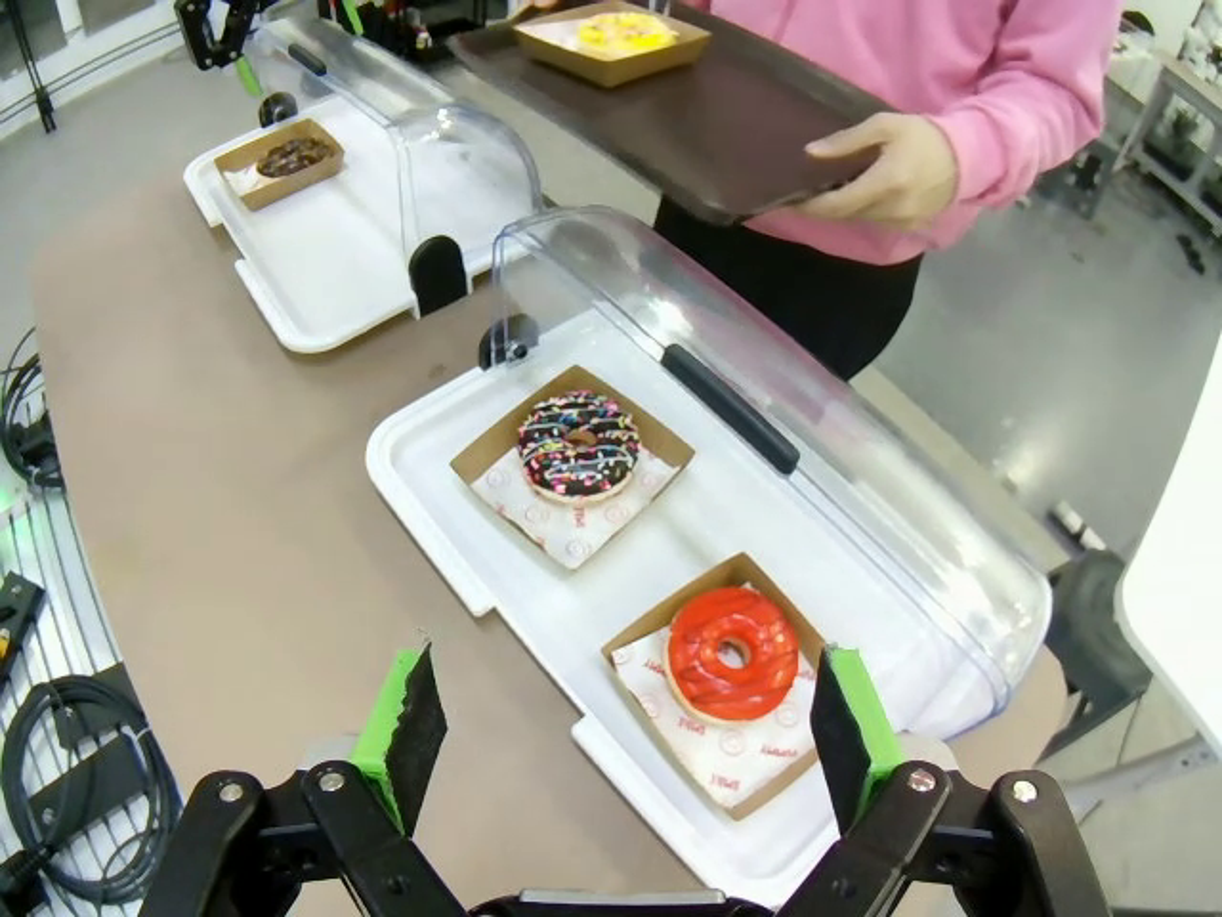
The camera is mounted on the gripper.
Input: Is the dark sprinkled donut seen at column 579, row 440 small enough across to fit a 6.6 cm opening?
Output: No
